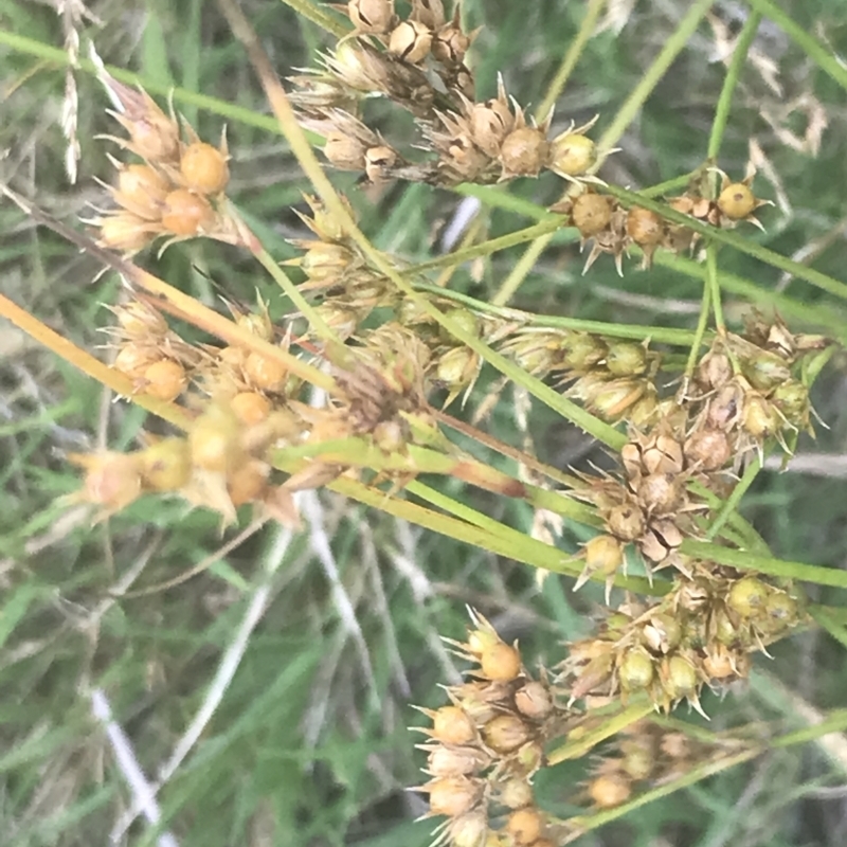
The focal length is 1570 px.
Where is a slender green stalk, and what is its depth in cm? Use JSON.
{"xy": [564, 321], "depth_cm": 11.3}
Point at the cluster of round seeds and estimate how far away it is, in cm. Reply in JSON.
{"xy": [651, 224], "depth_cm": 11.5}
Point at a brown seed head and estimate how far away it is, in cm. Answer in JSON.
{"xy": [186, 213], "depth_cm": 9.8}
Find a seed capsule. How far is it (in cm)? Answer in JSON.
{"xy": [125, 232], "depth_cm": 10.0}
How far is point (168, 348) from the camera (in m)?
0.104
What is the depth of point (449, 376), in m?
0.113
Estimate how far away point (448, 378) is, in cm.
11.3
